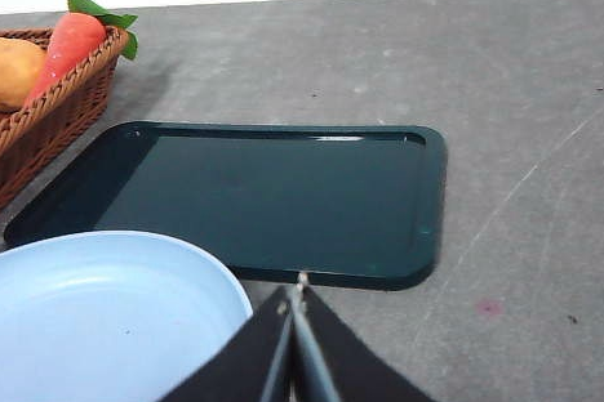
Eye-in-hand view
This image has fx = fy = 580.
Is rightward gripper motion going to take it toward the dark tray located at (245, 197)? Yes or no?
No
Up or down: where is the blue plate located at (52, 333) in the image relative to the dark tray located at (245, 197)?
down
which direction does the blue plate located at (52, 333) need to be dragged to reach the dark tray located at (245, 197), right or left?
right
